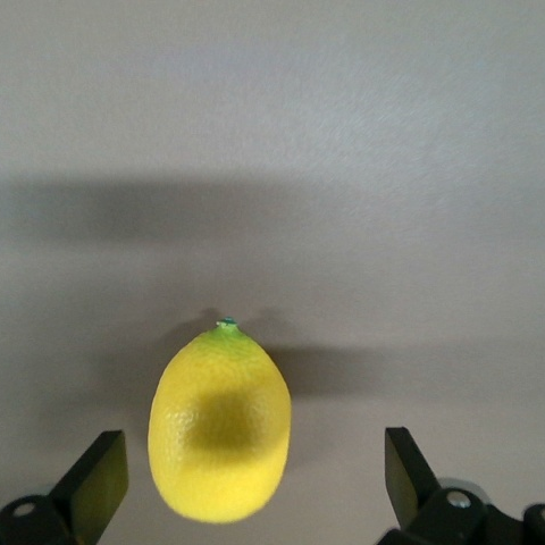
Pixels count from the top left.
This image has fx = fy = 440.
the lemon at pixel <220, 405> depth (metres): 0.16
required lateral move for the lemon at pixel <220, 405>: left
